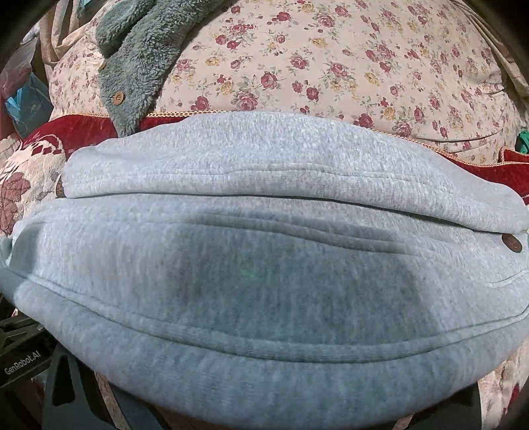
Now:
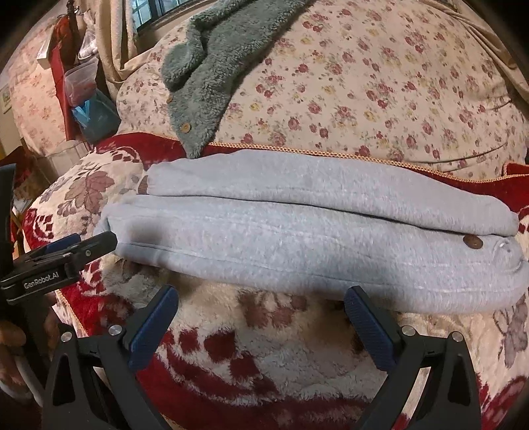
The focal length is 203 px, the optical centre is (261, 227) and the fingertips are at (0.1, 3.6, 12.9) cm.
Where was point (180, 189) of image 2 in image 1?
[95, 183]
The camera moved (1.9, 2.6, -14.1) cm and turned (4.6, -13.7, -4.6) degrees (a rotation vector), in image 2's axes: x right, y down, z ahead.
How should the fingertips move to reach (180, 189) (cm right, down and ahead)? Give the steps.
Match in image 1: (95, 183)
Lens distortion: too large to triangulate
Estimated depth ~ 32.5 cm
Right of the camera ~ -13.8 cm
Down from the camera ~ -6.6 cm
Offset = (right, down, depth) - fingertips = (-13.8, -6.6, 32.5) - (0.1, 3.6, 12.9) = (-13.9, -10.2, 19.6) cm
Between the fingers? no
